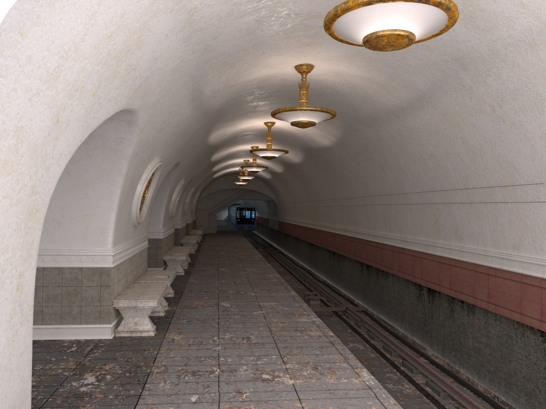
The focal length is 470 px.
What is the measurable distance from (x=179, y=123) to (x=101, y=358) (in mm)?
3815

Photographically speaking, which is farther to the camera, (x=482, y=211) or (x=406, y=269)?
(x=406, y=269)

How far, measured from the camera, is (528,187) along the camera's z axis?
6.12 m

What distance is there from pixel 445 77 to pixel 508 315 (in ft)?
11.5

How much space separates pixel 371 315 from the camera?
41.6 ft

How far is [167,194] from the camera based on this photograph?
12287 mm

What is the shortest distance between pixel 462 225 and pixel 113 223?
5610 mm

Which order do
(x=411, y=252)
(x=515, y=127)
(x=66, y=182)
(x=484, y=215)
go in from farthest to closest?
(x=411, y=252) > (x=484, y=215) > (x=66, y=182) > (x=515, y=127)

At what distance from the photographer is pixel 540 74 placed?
4879 mm

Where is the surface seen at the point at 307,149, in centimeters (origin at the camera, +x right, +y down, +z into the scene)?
(107, -170, 1468)

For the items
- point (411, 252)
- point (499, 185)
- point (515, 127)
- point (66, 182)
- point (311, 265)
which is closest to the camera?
point (515, 127)

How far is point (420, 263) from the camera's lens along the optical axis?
9.72 metres

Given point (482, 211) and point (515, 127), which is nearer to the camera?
point (515, 127)

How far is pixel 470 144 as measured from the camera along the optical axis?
6.92 metres

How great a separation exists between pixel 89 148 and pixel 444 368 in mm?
6835

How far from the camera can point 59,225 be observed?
20.9ft

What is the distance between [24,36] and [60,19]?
28 centimetres

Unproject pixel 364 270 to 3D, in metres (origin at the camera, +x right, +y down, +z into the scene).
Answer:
(2.66, 1.90, 13.67)

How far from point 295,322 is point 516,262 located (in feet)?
11.0

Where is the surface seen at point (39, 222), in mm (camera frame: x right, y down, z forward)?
(-1820, 139, 3690)

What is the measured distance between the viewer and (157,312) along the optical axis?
307 inches

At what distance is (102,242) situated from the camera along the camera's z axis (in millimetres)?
6455

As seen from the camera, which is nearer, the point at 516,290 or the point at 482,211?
the point at 516,290
